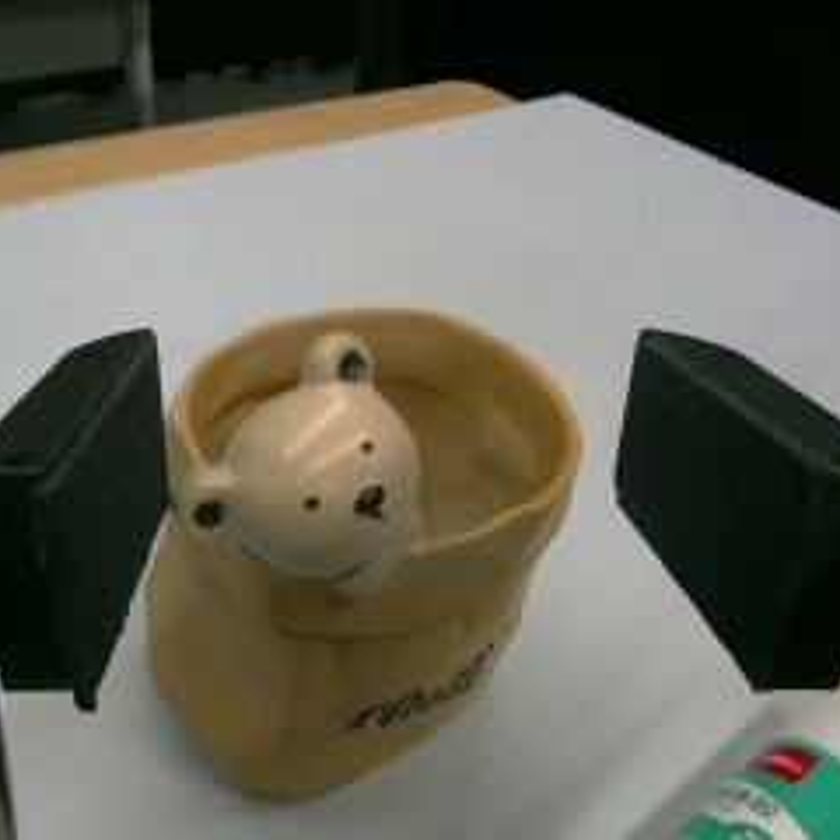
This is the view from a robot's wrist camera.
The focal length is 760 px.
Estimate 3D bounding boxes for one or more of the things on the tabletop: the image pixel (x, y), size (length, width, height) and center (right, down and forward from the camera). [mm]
- tan bear pot: [365, 502]; [81, 73, 105]; [-13, 21, 155] mm

